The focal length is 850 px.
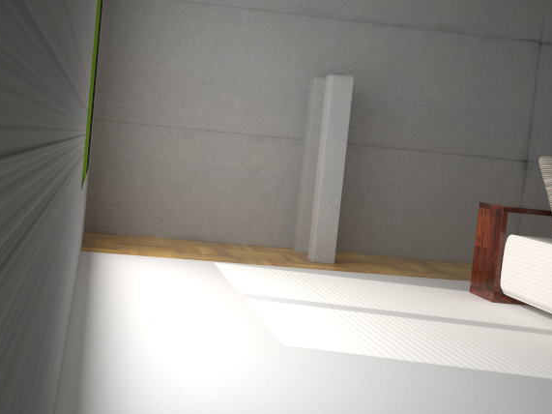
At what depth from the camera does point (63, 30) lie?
1364 millimetres

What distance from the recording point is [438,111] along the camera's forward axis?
882 centimetres

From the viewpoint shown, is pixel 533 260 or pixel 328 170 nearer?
pixel 533 260

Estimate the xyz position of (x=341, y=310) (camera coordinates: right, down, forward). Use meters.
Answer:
(0.41, 0.66, 5.51)

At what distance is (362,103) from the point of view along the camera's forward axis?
8647mm

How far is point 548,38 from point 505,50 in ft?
1.58

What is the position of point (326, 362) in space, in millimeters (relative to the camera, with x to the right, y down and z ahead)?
(235, 735, 4100)

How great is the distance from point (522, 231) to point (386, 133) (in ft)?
5.87

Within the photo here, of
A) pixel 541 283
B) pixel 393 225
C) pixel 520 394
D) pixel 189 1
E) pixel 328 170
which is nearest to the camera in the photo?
pixel 520 394

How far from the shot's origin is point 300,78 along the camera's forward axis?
850 centimetres

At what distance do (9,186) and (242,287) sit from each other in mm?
5248

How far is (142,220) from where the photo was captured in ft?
27.2

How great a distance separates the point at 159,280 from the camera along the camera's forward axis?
5841mm

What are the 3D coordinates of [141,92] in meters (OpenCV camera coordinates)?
(-1.30, -1.11, 8.19)

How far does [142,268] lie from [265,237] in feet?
7.98

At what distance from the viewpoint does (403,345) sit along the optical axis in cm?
466

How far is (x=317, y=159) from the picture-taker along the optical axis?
8.24 metres

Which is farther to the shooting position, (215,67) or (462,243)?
(462,243)

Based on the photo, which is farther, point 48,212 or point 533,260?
point 533,260

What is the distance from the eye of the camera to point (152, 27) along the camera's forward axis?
8.16 m

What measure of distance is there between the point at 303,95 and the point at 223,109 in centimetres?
81

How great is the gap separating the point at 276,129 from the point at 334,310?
3383 millimetres

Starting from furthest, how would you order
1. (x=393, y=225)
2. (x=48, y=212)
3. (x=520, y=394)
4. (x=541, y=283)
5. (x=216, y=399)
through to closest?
(x=393, y=225)
(x=541, y=283)
(x=520, y=394)
(x=216, y=399)
(x=48, y=212)
